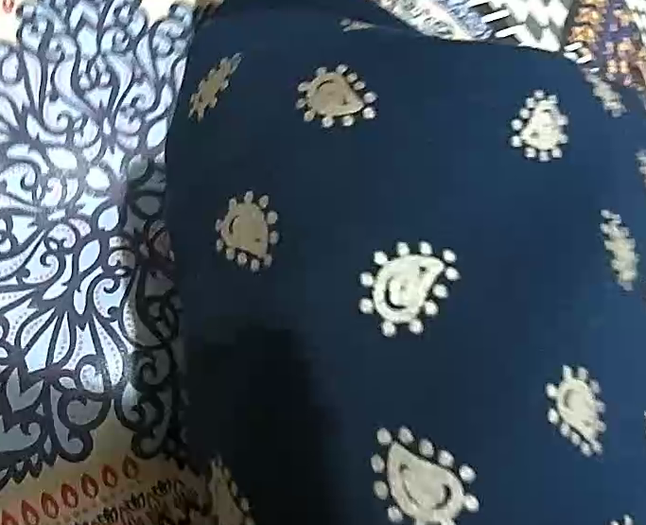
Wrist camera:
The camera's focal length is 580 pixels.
[request] Need to know the nearer one: the folded navy garment located at (439, 311) or point (6, 183).
[reply] The folded navy garment located at (439, 311).
[request] Which object, point (156, 179) or the patchwork bedspread located at (4, 253), has more distance to the camera?
[reply] Point (156, 179).
[request] How much further away from here is point (513, 24) than point (58, 322)?
[reply] 12.8 cm.
[request] Which has more distance from the camera: point (567, 481) or point (202, 332)?
[reply] Point (202, 332).
[request] What is the direct line distance between point (567, 481) and the folded navy garment located at (439, 311)?
[reply] 2.8 cm.
